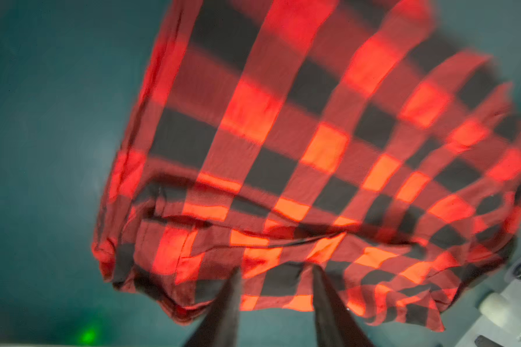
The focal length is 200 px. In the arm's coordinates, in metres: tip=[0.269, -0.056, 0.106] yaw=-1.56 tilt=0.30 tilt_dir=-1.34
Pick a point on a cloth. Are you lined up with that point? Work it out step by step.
Cloth: at (329, 140)
Spot straight below the gripper: (243, 184)
Offset right in the image: about 0.087 m
Offset up in the image: about 0.033 m
Image right, in the arm's axes = (cos(yaw), sin(yaw)) = (cos(-1.56), sin(-1.56)) = (0.011, -1.000)
Image up, in the arm's axes = (-sin(yaw), cos(yaw)) = (1.000, 0.011)
Move = offset right * image right + offset up * image up = 0.087 * (0.011, -1.000) + 0.033 * (1.000, 0.011) = (0.034, -0.087) m
Target = tip + move = (0.269, -0.056) + (0.034, -0.087) = (0.303, -0.143) m
Length of the move = sqrt(0.034^2 + (-0.087)^2) = 0.093 m
Lined up (within 0.02 m)? 0.093 >= 0.02, so no
